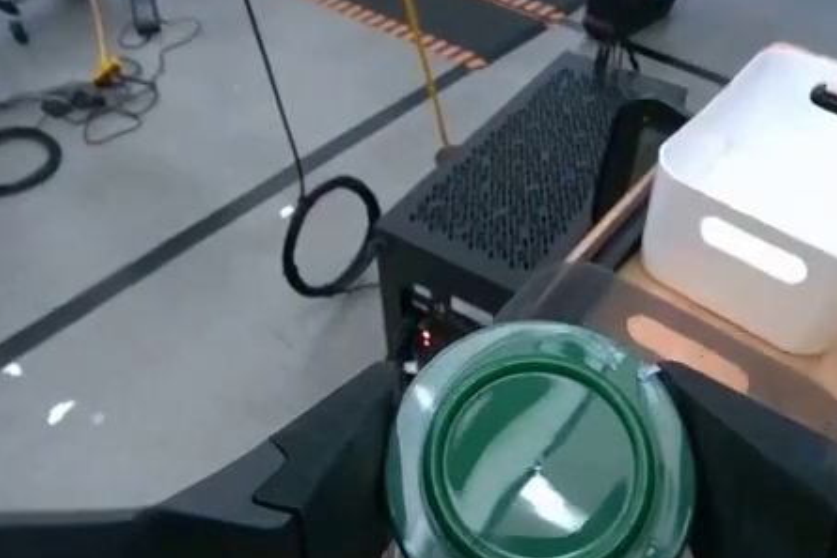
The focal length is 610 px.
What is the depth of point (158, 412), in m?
1.240
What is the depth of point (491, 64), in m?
2.186
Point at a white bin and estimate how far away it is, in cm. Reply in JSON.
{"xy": [790, 194], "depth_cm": 44.2}
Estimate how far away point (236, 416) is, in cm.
123.7
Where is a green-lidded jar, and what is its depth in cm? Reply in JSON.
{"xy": [540, 459], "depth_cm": 8.2}
